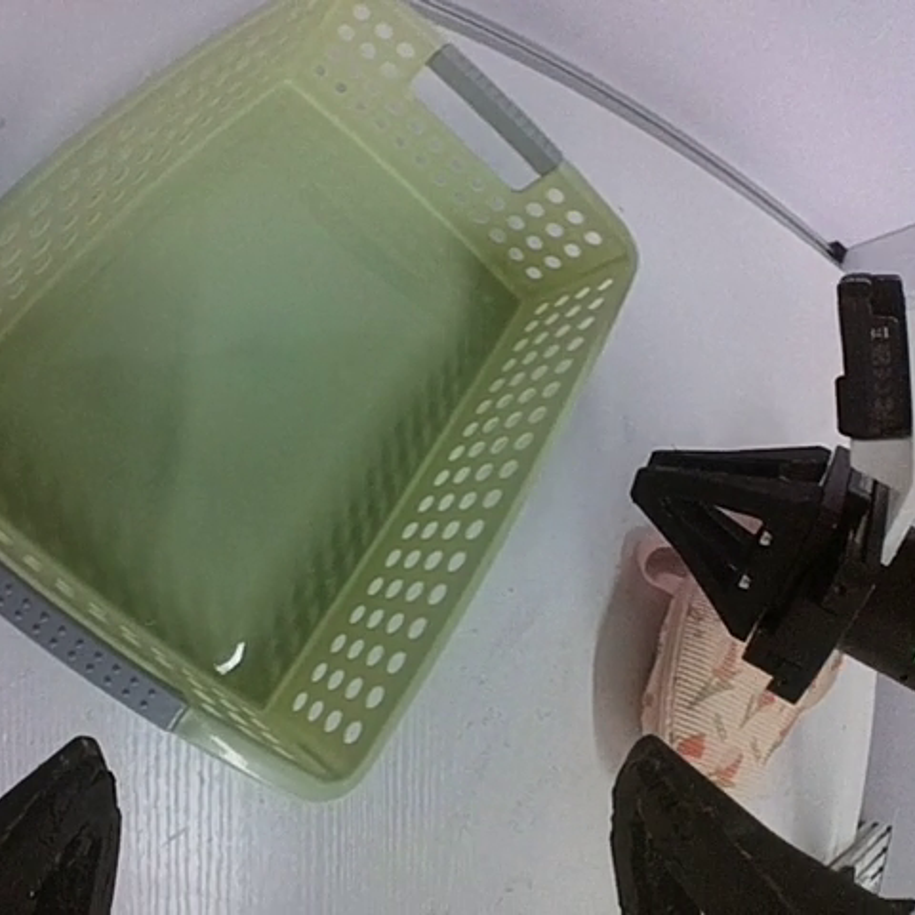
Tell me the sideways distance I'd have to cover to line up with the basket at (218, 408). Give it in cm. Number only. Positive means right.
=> -6.6
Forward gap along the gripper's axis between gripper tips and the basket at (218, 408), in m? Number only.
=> 0.198
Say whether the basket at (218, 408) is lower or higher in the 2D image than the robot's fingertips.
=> higher
